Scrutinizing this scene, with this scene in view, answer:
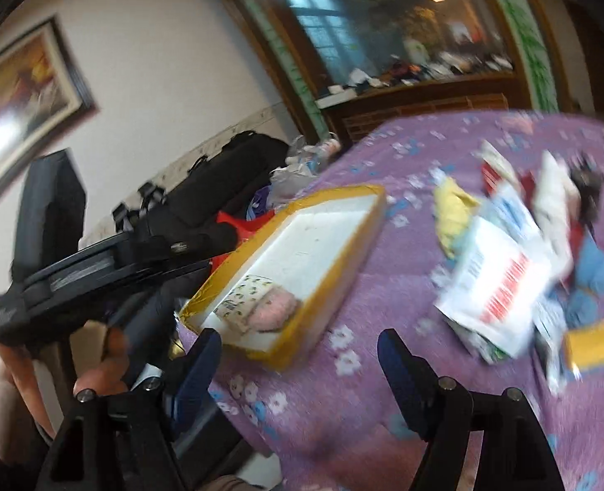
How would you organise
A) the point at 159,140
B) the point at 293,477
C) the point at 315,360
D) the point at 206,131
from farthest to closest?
the point at 206,131, the point at 159,140, the point at 315,360, the point at 293,477

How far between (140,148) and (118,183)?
9.13 inches

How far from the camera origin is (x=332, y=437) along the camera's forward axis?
5.79 inches

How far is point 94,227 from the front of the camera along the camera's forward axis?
0.99 meters

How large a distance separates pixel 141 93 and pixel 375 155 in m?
1.39

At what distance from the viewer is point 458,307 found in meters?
0.15

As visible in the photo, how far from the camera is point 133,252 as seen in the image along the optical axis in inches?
3.21

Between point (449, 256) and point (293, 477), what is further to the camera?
point (449, 256)

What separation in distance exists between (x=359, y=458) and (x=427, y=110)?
1.36 meters

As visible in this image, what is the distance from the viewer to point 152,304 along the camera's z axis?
3.093 ft

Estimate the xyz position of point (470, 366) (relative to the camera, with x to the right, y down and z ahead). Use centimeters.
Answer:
(12.7, 8.7, 14.5)

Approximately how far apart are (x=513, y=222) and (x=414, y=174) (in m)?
0.30

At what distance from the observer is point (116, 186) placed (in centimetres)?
106.4

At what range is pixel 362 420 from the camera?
0.492ft

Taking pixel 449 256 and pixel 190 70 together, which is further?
pixel 190 70

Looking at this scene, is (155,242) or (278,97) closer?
(155,242)

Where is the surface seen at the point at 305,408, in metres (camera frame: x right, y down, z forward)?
(0.004, 0.131, 0.177)

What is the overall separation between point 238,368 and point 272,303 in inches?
3.11

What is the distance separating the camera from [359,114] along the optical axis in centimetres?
131.9

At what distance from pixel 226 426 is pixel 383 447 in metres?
0.71

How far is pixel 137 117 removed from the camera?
3.583 ft

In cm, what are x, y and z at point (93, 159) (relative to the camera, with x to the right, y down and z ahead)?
(-108.7, -47.9, 95.7)

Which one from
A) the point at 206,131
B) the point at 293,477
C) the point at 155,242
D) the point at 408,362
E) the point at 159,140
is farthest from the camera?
the point at 206,131
